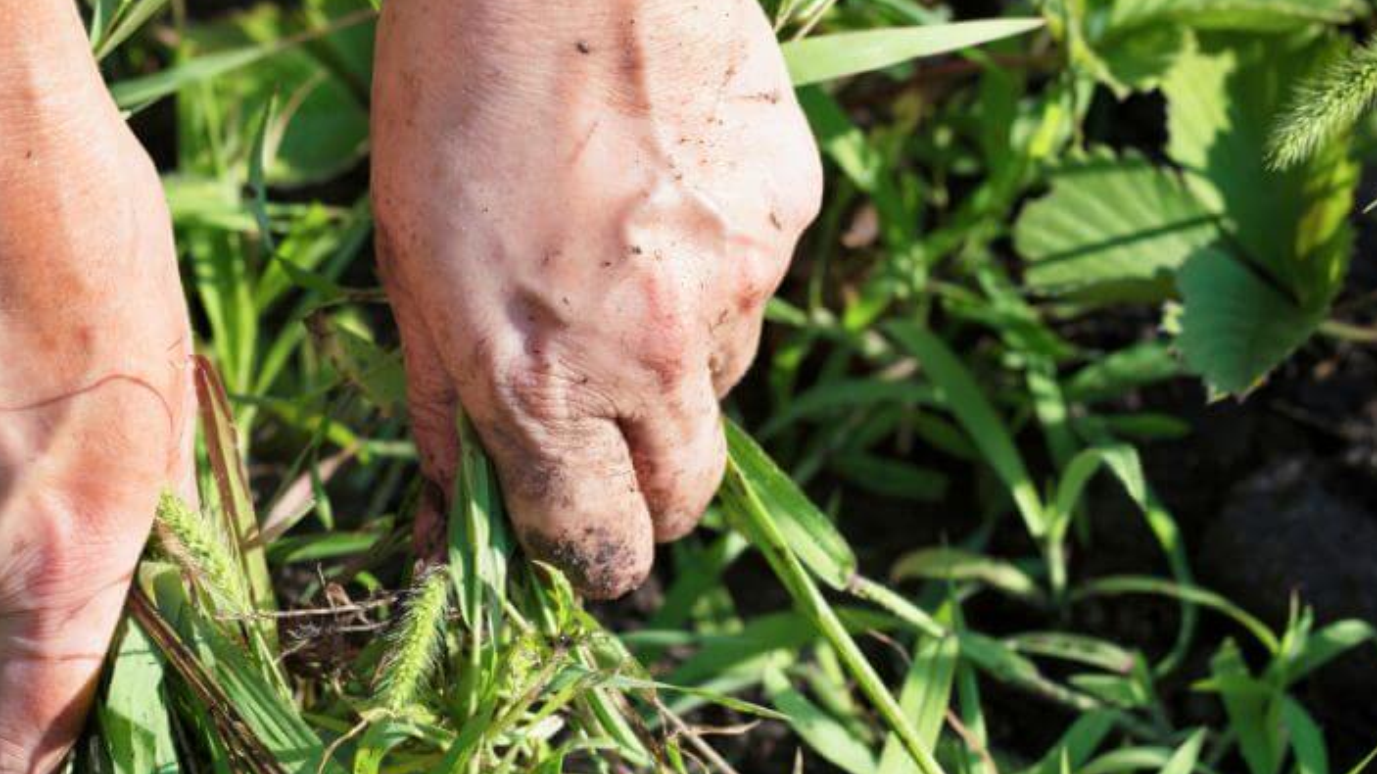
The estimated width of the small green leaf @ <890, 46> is 0.008 m.
